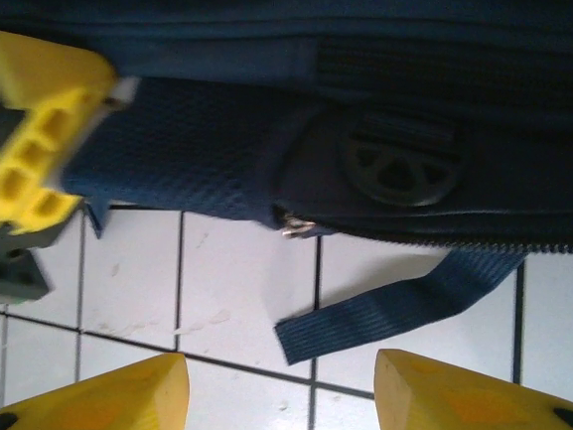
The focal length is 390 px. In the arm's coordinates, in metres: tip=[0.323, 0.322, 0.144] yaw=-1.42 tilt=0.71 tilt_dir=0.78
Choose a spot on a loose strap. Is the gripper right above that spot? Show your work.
Loose strap: pixel (400, 308)
Going straight down, the gripper lands at: (384, 314)
Offset right in the picture ≈ 0.008 m
Offset up in the picture ≈ 0.003 m
Picture right, in the arm's axes = (cos(yaw), sin(yaw)) = (cos(-1.42), sin(-1.42)) = (0.150, -0.989)
Picture up, in the arm's axes = (-sin(yaw), cos(yaw)) = (0.989, 0.150)
Move = offset right · picture right + offset up · picture up = 0.008 · (0.150, -0.989) + 0.003 · (0.989, 0.150) = (0.004, -0.007) m
Goal = tip + move = (0.323, 0.322) + (0.004, -0.007) = (0.327, 0.315) m
Distance to move = √(0.004² + (-0.007)²) = 0.008 m
Lined up (within 0.02 m)? 0.008 < 0.02, so yes
